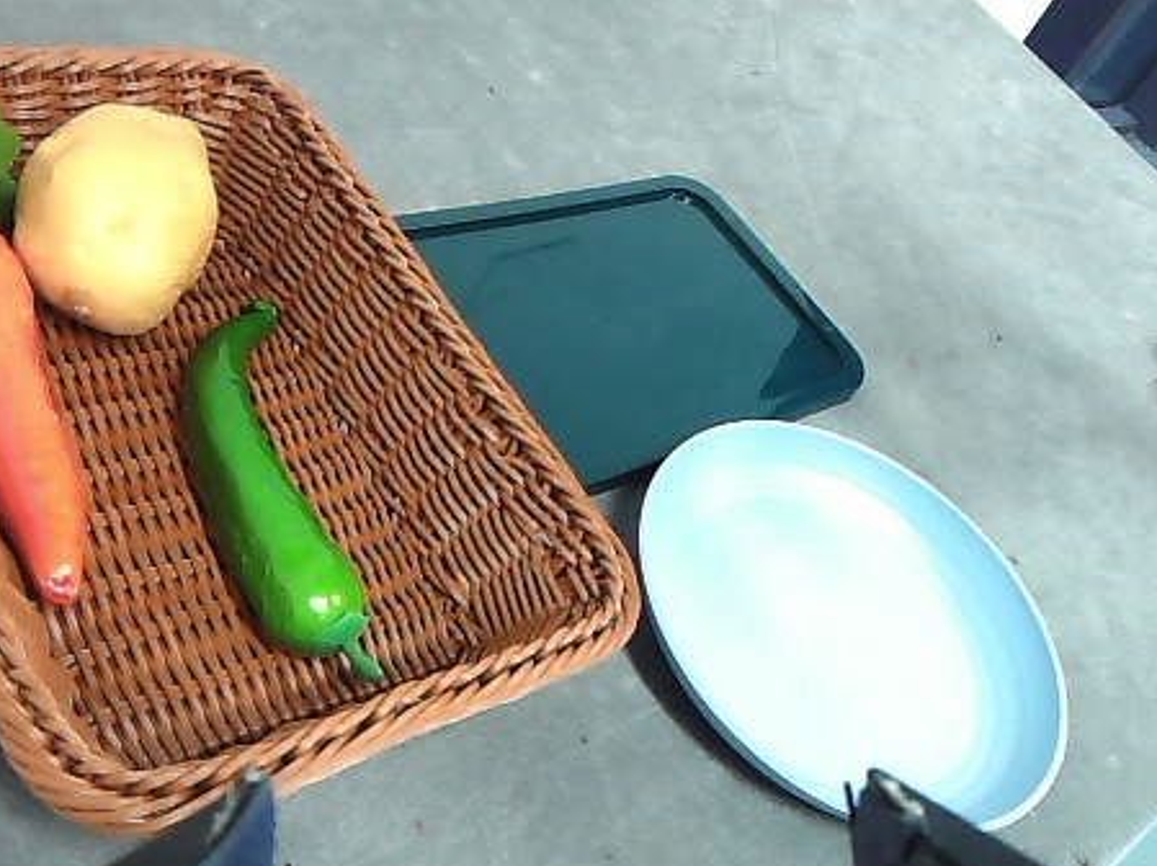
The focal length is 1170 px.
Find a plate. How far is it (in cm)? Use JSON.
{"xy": [859, 614], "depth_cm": 50.8}
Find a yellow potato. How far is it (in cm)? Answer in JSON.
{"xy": [119, 215], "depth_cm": 38.3}
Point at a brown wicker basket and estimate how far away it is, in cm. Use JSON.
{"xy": [501, 604], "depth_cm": 40.2}
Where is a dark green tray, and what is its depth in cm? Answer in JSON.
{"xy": [627, 318], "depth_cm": 56.2}
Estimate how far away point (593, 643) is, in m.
0.364
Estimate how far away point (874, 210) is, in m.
0.728
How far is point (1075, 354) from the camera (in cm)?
72.4
